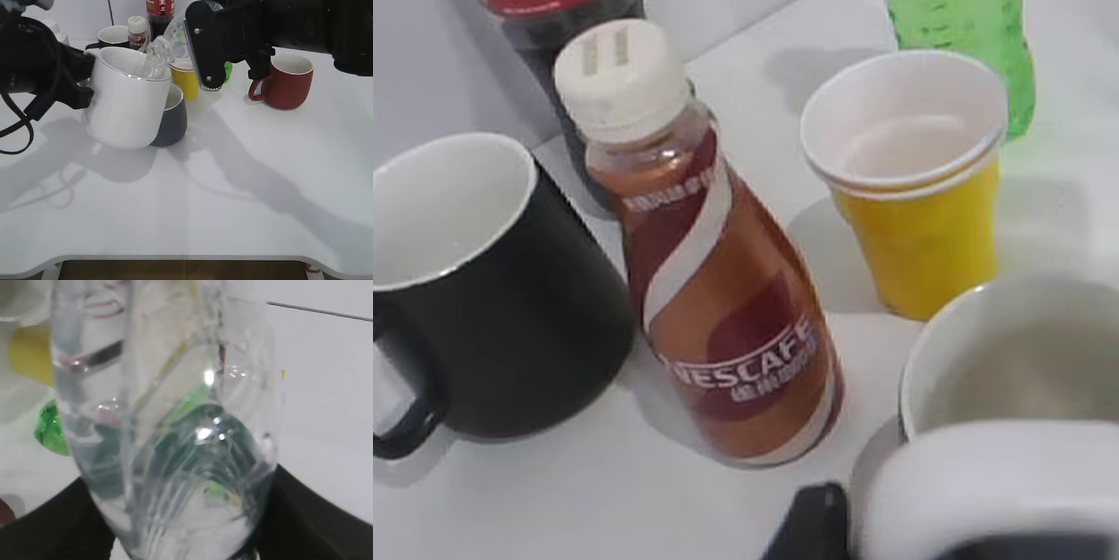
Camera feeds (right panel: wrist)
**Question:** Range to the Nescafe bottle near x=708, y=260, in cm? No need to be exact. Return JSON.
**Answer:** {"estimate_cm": 27}

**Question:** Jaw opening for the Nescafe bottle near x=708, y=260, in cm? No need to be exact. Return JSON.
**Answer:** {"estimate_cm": 5}

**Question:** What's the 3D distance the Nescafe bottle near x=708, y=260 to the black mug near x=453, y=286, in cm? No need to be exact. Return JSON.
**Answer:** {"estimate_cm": 10}

